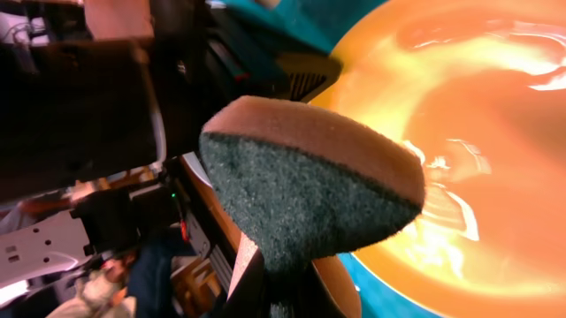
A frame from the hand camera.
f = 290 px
### Please estimate how far the spot at (123,155) lies from the spot at (374,26).
A) 7 centimeters
B) 15 centimeters
B) 15 centimeters

### How far away from the viewer does the spot at (290,268) sit?
A) 16 centimeters
B) 7 centimeters
C) 33 centimeters
D) 69 centimeters
B) 7 centimeters

### Estimate depth: the spot at (489,268).
A) 16 centimeters
B) 7 centimeters
A) 16 centimeters

### Judge whether the spot at (374,26) lies more than 32 centimeters away from the camera.
A) No
B) Yes
A) No

### What is the distance between the camera and the spot at (192,202)?
A) 90 centimeters
B) 21 centimeters
C) 186 centimeters
D) 43 centimeters
D) 43 centimeters

### dist the spot at (562,86) to the spot at (489,268)?
A) 5 centimeters
B) 10 centimeters
B) 10 centimeters

### Depth to the spot at (562,86), please.
A) 22 centimeters
B) 12 centimeters
B) 12 centimeters

